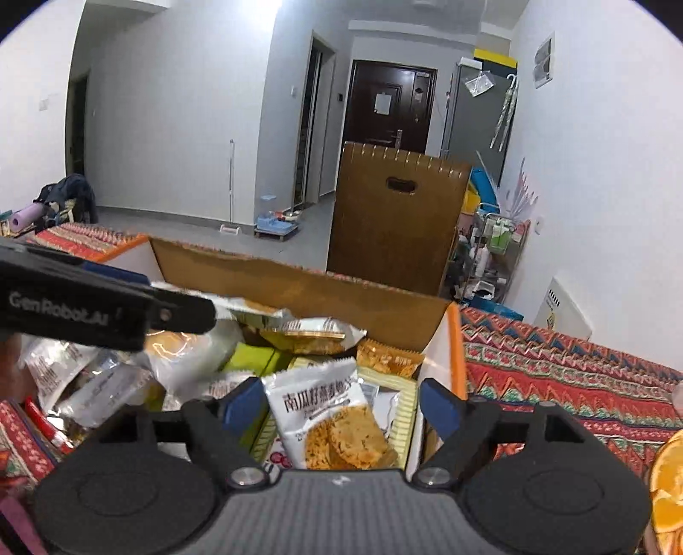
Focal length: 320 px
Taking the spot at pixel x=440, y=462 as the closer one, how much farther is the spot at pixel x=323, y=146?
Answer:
Something like 3.59 m.
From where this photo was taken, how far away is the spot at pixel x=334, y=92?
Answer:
Approximately 3.39 m.
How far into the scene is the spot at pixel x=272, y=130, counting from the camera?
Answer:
It's about 2.42 m away.
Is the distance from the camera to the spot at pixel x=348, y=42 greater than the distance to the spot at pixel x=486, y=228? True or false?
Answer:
True
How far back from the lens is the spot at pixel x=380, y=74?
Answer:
3.49 m or so.
